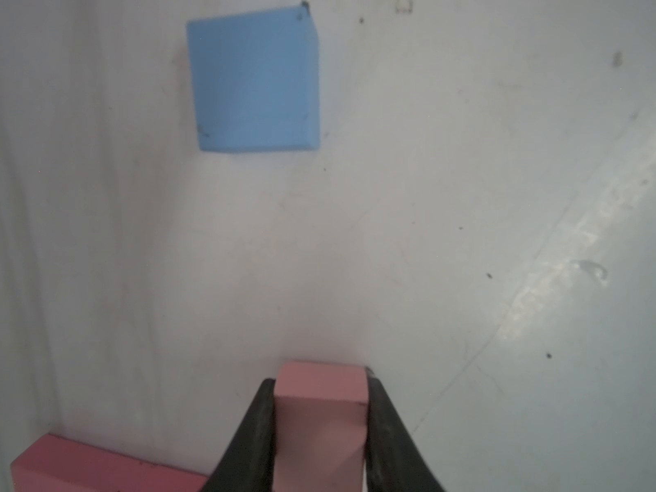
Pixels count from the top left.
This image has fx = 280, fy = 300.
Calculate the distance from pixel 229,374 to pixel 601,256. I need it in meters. Around 0.124 m.
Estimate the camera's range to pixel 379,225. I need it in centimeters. Around 8.4 cm.
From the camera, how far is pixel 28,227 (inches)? Around 4.0 in.
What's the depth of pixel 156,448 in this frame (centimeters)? Around 12.2 cm.
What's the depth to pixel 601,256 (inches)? Around 3.1 in.
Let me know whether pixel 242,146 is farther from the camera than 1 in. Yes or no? Yes.
